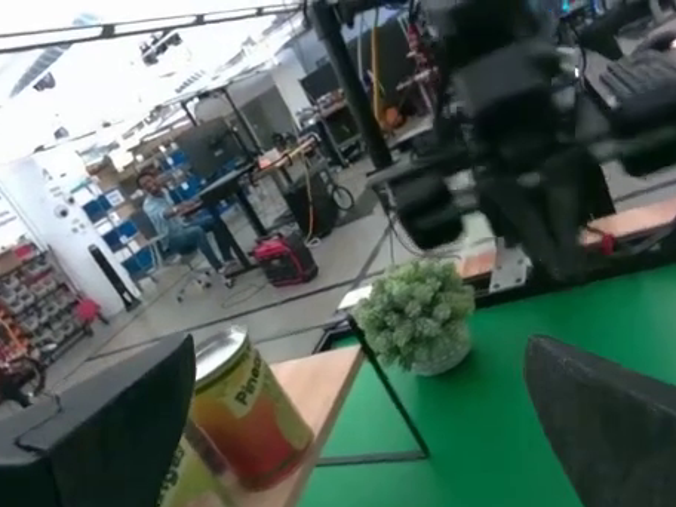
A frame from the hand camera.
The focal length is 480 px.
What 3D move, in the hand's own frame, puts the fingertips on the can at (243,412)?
Left 60 mm, down 142 mm and forward 171 mm.
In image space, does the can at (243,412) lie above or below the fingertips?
Below.
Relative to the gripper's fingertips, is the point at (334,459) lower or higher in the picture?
Lower.
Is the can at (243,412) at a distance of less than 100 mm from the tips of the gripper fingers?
No.
